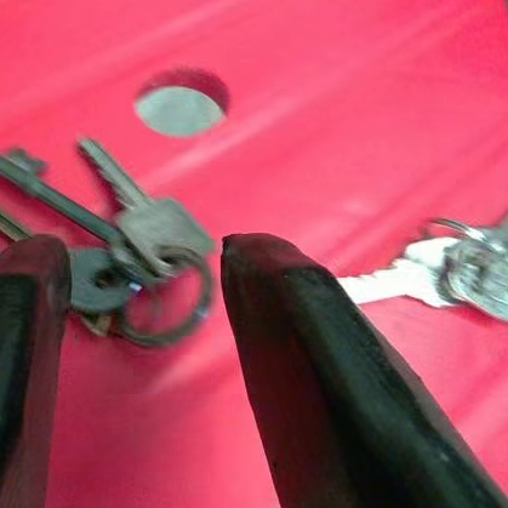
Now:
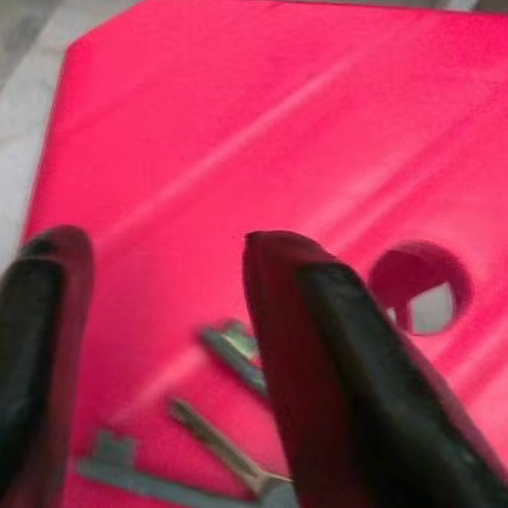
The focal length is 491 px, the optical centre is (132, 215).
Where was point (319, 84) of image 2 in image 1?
out of view
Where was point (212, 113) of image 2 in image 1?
out of view
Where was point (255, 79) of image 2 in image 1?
out of view
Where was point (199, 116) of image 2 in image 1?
out of view
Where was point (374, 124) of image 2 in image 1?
out of view
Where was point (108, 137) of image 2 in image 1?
out of view
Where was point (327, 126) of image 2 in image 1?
out of view
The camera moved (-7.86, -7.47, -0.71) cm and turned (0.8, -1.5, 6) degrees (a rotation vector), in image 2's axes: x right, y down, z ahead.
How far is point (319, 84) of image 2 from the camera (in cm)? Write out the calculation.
Same point in image 1: out of view, so can't triangulate
Estimated depth: about 19.8 cm
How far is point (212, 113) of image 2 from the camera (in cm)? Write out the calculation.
Same point in image 1: out of view, so can't triangulate
Estimated depth: about 19.3 cm
